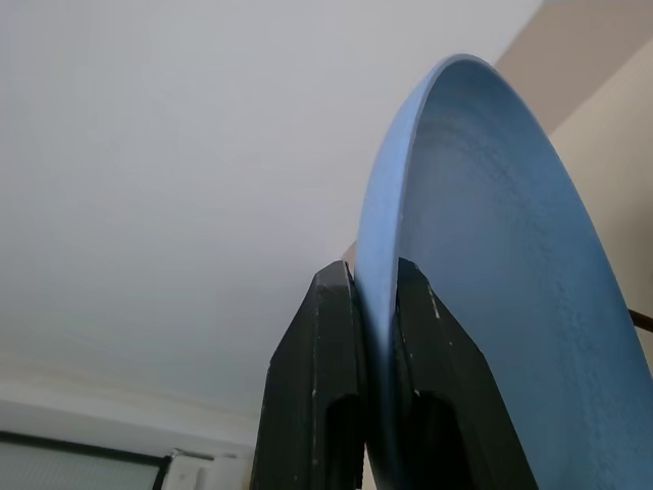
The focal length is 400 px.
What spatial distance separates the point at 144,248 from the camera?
872 mm

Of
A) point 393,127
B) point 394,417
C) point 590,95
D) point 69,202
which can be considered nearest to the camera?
point 394,417

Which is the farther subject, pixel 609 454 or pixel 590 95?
pixel 590 95

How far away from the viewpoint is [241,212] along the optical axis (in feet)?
2.649

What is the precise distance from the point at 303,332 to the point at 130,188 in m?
0.807

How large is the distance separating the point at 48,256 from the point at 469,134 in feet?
3.250

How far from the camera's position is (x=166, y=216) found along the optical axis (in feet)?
2.672

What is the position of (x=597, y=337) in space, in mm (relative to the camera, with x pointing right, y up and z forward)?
(132, -44, 191)

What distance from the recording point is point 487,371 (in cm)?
6.4

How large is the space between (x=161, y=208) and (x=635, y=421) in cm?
79.1

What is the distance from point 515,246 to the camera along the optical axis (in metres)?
0.184

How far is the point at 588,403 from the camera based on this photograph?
0.177 metres

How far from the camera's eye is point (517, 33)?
496 mm

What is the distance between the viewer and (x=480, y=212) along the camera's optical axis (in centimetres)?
16.8

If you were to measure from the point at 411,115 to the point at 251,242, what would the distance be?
794mm

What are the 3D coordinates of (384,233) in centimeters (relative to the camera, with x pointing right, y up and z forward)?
(1.2, 0.2, 7.7)

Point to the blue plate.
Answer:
(490, 266)

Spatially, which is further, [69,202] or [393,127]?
[69,202]
